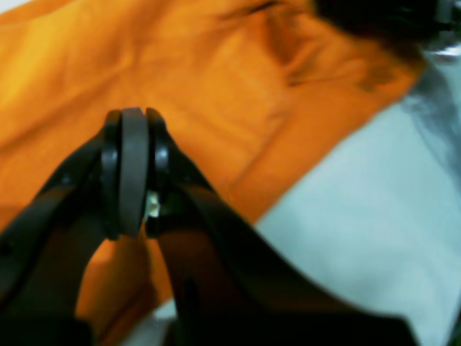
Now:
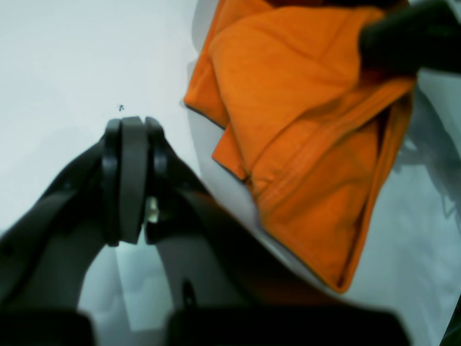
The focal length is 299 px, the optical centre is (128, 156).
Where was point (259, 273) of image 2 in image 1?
on the gripper
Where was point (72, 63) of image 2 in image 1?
out of view
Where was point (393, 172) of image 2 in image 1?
hidden
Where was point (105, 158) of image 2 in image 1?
on the gripper
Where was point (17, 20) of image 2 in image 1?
out of view
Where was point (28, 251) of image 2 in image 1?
on the gripper
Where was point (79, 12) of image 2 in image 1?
out of view
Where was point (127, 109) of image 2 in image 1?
out of view
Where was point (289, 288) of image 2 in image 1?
on the gripper
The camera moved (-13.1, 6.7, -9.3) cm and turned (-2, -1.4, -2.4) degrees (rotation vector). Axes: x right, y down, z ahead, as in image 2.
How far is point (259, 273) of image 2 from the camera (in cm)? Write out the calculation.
Same point in image 1: it moves with the camera, so can't triangulate
Estimated depth ≈ 5.6 cm
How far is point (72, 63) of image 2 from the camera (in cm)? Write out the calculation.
Same point in image 1: out of view, so can't triangulate
Estimated depth ≈ 17.2 cm
